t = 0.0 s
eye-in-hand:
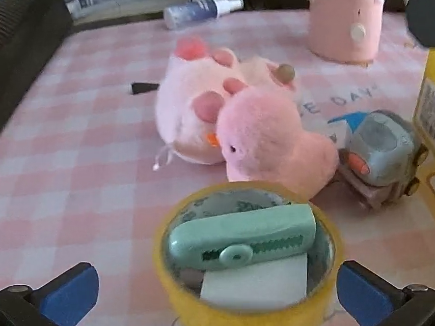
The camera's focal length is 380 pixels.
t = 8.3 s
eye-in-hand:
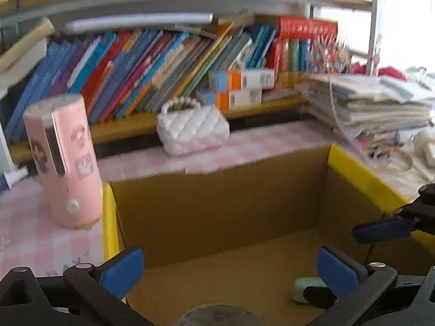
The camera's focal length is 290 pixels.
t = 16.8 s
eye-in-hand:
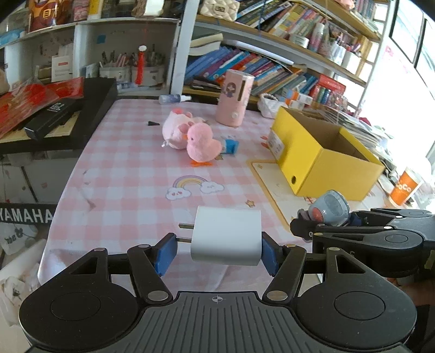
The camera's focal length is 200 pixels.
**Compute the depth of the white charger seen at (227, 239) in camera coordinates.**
13 centimeters

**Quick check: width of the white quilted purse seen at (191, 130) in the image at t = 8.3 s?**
13 centimeters

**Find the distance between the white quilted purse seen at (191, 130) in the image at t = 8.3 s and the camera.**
52 centimeters

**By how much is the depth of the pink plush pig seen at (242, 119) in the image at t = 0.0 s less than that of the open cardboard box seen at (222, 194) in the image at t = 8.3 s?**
8 centimeters

